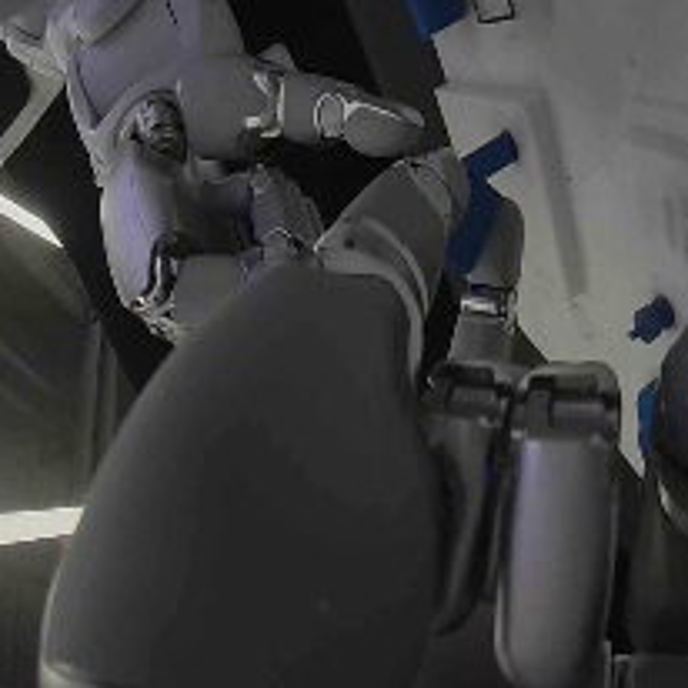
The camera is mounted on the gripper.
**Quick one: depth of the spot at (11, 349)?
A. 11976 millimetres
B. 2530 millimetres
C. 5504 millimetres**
B

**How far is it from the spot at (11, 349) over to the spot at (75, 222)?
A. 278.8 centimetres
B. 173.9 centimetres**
B

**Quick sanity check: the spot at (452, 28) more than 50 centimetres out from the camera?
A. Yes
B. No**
B

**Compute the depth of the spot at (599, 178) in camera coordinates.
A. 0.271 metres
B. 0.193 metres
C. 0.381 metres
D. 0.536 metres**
B

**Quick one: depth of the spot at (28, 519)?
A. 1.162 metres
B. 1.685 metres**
B

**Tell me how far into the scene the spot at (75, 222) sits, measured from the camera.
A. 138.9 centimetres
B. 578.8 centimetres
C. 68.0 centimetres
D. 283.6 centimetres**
A

